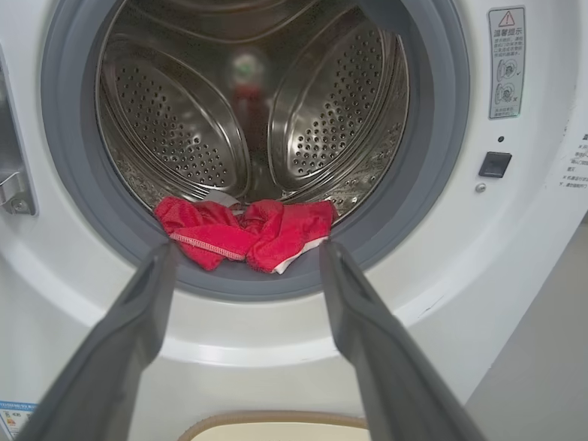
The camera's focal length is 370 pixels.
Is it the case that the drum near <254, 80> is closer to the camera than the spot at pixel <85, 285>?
No.
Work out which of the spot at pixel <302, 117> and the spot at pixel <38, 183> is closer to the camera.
The closer one is the spot at pixel <38, 183>.
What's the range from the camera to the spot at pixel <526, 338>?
85.5 cm, roughly.
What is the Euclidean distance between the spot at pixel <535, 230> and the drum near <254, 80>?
About 45.2 cm.
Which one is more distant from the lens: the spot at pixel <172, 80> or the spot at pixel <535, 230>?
The spot at pixel <172, 80> is the more distant one.
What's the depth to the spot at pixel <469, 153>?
Looks like 32.5 cm.
